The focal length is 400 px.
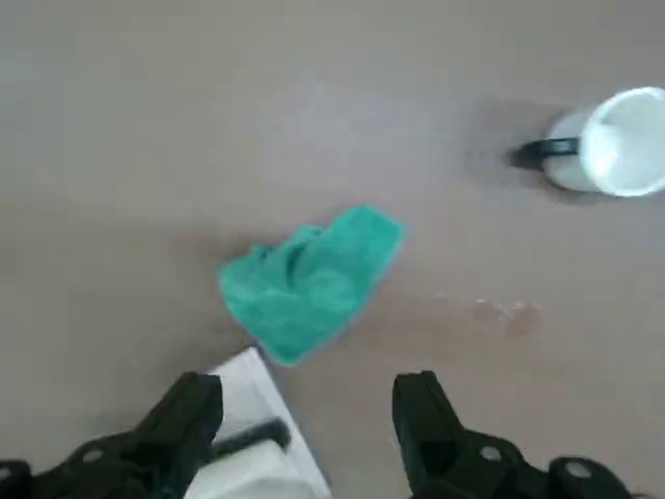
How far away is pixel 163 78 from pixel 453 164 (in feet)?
1.073

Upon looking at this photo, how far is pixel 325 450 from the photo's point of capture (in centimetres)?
50.6

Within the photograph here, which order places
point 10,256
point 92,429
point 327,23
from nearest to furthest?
point 327,23 → point 10,256 → point 92,429

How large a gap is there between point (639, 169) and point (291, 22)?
0.383 metres

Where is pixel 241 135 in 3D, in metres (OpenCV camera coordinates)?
(-0.102, -0.129, 0.437)

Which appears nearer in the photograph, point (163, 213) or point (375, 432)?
point (163, 213)

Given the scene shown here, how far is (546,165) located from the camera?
429 millimetres

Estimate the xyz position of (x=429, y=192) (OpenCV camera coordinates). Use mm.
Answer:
(106, -69, 452)

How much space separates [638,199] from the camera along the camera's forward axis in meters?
0.458

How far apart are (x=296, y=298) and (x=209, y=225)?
13.0 cm

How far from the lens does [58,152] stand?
17.18 inches

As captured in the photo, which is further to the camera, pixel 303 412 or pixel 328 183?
pixel 303 412

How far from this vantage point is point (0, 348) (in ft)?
1.558

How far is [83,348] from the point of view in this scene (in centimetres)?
47.7

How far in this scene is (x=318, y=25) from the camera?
1.375 feet

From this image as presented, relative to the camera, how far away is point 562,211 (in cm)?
45.9

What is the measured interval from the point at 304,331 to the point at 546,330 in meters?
0.291

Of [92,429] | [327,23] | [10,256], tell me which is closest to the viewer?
[327,23]

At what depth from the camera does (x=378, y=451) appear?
0.508 meters

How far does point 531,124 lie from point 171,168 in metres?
0.400

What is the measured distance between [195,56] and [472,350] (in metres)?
0.457

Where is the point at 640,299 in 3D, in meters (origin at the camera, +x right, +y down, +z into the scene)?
(0.367, 0.056, 0.479)
